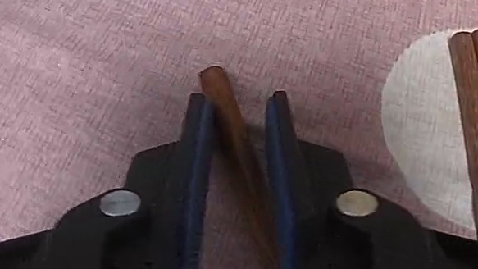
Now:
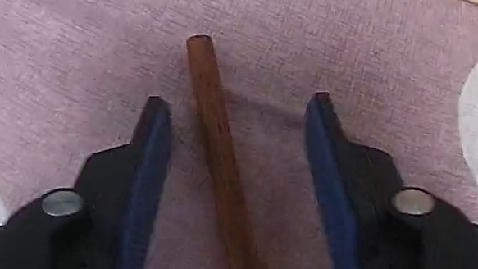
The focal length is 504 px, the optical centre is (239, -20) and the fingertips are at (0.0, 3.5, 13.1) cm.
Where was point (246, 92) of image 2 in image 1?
[150, 81]
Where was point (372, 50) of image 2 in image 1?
[287, 37]
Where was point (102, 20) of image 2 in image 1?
[18, 17]
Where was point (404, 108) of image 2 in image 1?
[320, 95]
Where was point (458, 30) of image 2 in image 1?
[386, 16]
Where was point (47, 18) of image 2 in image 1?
out of view
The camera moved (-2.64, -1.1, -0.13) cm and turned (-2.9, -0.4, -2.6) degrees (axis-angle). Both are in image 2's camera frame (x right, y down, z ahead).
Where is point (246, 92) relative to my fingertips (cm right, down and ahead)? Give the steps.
In image 1: (150, 81)
Lens distortion: small
Without the rotation = (150, 81) rotated by (2.9, 0.4, 2.6) degrees = (151, 51)
Parallax in x = 151 - 246 = -95 px
Pixels from centre = 151 - 239 = -88 px
Depth = (focal length * move right - pixels from centre * move ahead) / parallax = (504 * (-2.64) - (-88) * (-0.13)) / (-95) = (-1330.56 - 11.44) / (-95) = -1342 / (-95) = 14.1 cm
Right of the camera = (x - centre x) * depth / focal length = (246 - 239) * 14.1 / 504 = 0.2 cm
Down from the camera = (y - centre y) * depth / focal length = (92 - (-20)) * 14.1 / 504 = 3.1 cm
From the fingertips = (right, down, depth) - fingertips = (0.2, 3.1, 14.1) - (0.0, 3.5, 13.1) = (0.2, -0.4, 1.0) cm
Between the fingers? maybe
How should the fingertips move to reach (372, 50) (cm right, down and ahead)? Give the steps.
In image 1: (287, 37)
Lens distortion: small
Without the rotation = (287, 37) rotated by (2.9, 0.4, 2.6) degrees = (288, 14)
Parallax in x = 288 - 372 = -84 px
Pixels from centre = 288 - 239 = 49 px
Depth = (focal length * move right - pixels from centre * move ahead) / parallax = (504 * (-2.64) - 49 * (-0.13)) / (-84) = (-1330.56 - (-6.37)) / (-84) = -1324.19 / (-84) = 15.8 cm
Right of the camera ~ 4.3 cm
Down from the camera ~ 2.3 cm
From the fingertips = (right, down, depth) - fingertips = (4.3, 2.3, 15.8) - (0.0, 3.5, 13.1) = (4.3, -1.2, 2.7) cm
Between the fingers? no
